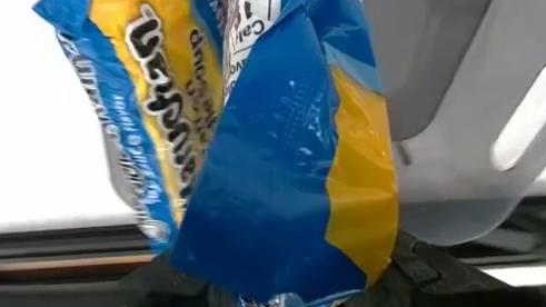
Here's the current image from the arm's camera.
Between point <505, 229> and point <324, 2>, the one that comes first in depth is point <324, 2>.
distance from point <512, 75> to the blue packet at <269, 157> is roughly 228 mm
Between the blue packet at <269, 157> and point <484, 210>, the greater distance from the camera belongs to point <484, 210>.
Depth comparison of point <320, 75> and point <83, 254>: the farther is point <83, 254>.
